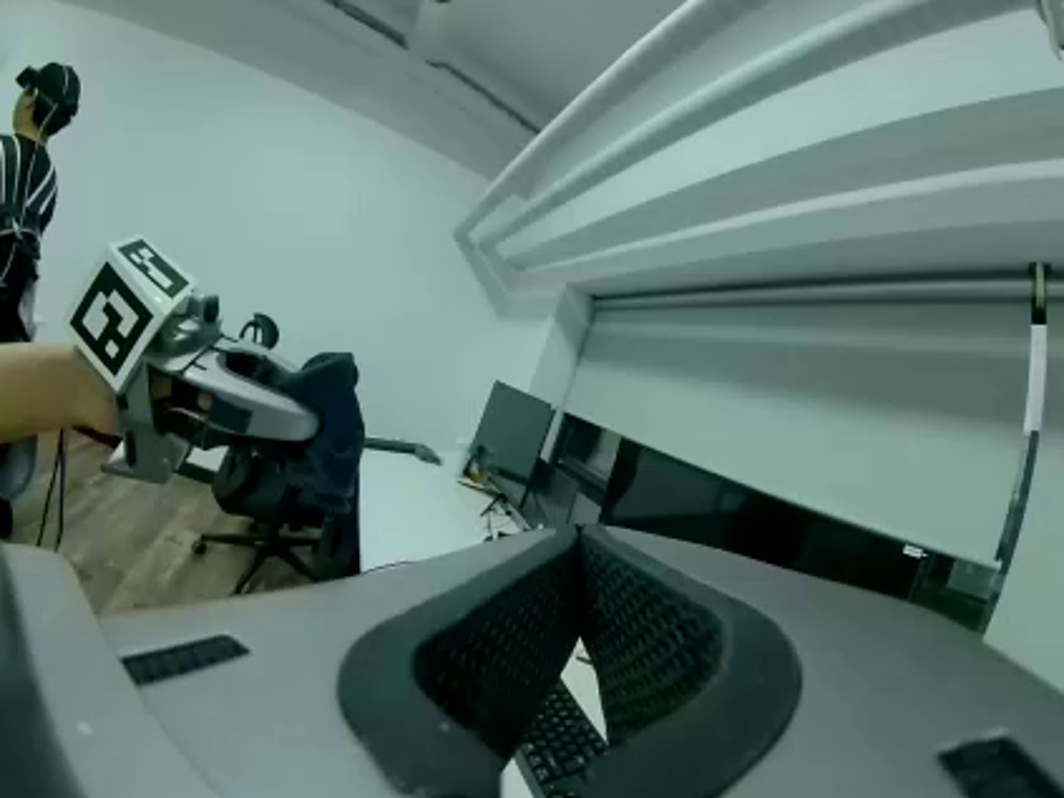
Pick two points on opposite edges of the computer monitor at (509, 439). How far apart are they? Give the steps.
Actual span: about 39.3 cm
Edge pixels: (494, 486), (525, 393)
Span in the image = sqrt((525 - 494)^2 + (486 - 393)^2) = 98 px
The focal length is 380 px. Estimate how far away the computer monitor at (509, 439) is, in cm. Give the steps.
Depth = focal length * actual span / span in the image = 380 * 39.3 / 98 = 152.4 cm
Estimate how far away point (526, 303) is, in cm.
225.1
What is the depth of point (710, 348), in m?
1.284
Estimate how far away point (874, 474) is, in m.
0.733
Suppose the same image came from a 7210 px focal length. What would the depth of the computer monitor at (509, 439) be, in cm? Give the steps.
Depth = focal length * actual span / span in the image = 7210 * 39.3 / 98 = 2891.4 cm
